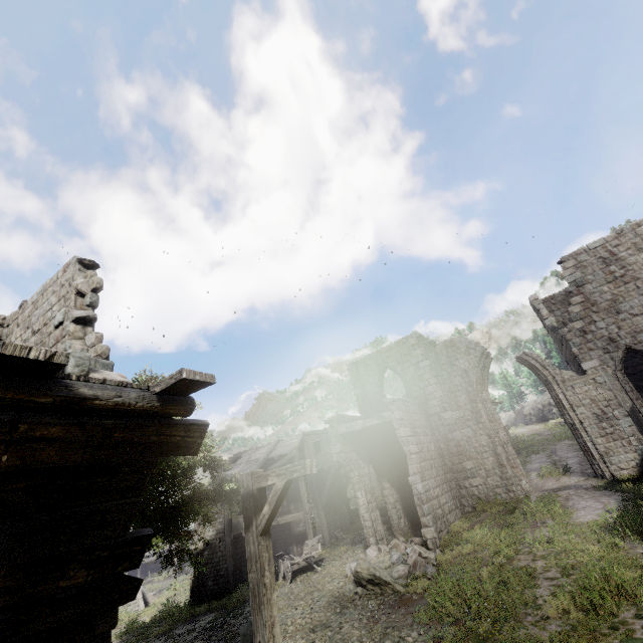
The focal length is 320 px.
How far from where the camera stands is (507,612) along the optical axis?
7.70m

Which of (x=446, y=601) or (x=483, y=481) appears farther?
(x=483, y=481)

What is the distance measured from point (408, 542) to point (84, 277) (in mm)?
17658

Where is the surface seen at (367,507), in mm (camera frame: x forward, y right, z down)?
(16047, 2282, 9302)

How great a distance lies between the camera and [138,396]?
368 cm

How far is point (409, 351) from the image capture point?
71.7 feet

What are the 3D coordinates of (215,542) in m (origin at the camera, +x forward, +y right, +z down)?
(22.08, -7.28, 15.14)

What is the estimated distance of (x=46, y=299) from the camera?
8.16 meters

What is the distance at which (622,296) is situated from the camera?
16.4m

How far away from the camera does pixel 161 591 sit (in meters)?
32.8

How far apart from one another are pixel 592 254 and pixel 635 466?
10.7 meters

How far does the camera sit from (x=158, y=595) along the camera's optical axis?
31.0m

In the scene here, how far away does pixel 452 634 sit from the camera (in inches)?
313

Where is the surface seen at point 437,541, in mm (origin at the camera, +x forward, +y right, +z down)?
(13648, 4926, 9319)

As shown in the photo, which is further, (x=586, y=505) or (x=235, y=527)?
(x=235, y=527)

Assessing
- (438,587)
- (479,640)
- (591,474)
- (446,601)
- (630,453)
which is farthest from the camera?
(591,474)

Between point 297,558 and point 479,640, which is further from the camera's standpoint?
point 297,558

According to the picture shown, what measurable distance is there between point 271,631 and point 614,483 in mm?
16608

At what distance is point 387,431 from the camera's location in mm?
20562

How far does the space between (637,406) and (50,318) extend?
898 inches

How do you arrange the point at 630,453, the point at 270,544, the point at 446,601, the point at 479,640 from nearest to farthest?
the point at 270,544, the point at 479,640, the point at 446,601, the point at 630,453

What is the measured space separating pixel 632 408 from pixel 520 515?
20.0ft

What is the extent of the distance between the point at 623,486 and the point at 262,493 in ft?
52.0
